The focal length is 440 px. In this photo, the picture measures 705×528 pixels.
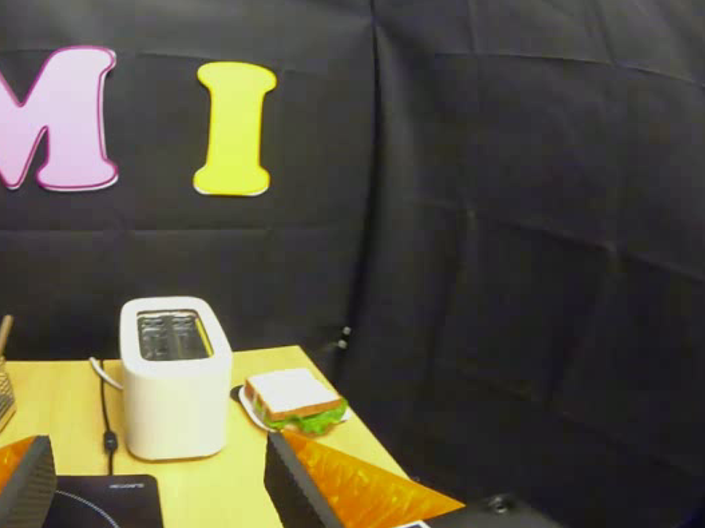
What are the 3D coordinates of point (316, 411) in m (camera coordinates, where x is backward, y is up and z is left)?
(-0.561, -0.226, 0.035)

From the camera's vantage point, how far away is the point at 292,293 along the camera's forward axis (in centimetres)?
111.2

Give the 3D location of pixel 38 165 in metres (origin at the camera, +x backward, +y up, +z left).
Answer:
(-0.644, 0.229, 0.594)

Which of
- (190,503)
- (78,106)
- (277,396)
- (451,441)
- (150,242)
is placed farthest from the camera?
(451,441)

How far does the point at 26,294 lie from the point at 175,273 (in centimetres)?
34.4

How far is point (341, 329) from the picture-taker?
1258 mm

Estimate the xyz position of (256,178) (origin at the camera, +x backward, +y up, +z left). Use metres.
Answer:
(-0.959, 0.225, 0.217)

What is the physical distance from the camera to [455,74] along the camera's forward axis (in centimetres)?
98.2

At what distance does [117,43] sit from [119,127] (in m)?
0.218

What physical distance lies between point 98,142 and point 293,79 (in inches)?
20.43

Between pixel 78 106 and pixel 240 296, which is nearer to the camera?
pixel 78 106

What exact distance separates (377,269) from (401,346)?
23.8cm

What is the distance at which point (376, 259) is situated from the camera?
1.159 meters

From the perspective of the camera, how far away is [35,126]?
0.618 metres

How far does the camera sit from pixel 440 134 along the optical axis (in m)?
1.029

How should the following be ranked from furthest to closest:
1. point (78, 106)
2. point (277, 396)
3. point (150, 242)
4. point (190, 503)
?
point (150, 242) > point (78, 106) > point (277, 396) > point (190, 503)

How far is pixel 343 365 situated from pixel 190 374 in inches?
32.39

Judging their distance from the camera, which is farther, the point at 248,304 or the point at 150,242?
the point at 248,304

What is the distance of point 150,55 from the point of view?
0.738 metres

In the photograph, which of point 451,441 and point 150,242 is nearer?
point 150,242

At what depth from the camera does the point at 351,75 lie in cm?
110.5

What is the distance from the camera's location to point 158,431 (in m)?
0.430

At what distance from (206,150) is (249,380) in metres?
0.581
